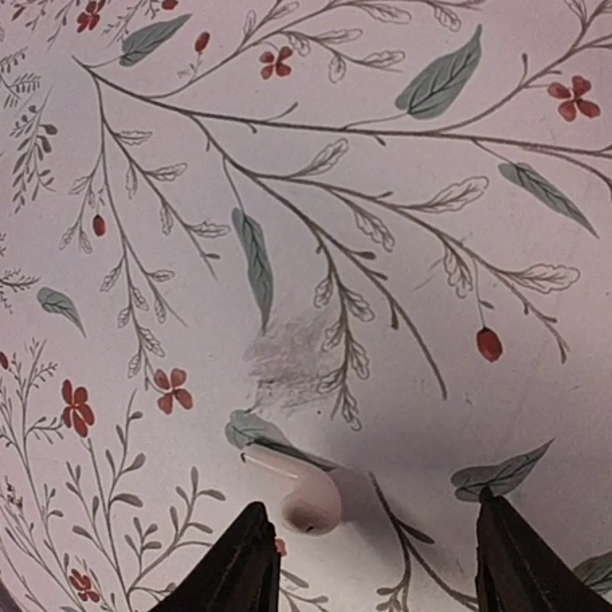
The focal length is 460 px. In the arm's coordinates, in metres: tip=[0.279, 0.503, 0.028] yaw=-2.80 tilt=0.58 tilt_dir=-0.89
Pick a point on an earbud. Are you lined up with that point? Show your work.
Earbud: at (312, 505)
Spot straight below the gripper: (389, 497)
Error right in the image ≈ -0.020 m
Error up in the image ≈ -0.003 m
Image right, in the arm's axes = (cos(yaw), sin(yaw)) = (cos(-2.80), sin(-2.80)) = (-0.942, -0.335)
Image up, in the arm's axes = (-sin(yaw), cos(yaw)) = (0.335, -0.942)
Move = error right · image right + error up · image up = -0.020 · (-0.942, -0.335) + (-0.003) · (0.335, -0.942) = (0.018, 0.010) m
Target = tip + move = (0.279, 0.503) + (0.018, 0.010) = (0.297, 0.513) m
Length of the move = √(0.018² + 0.010²) = 0.021 m
Lined up (within 0.02 m)? 0.021 ≥ 0.02, so no
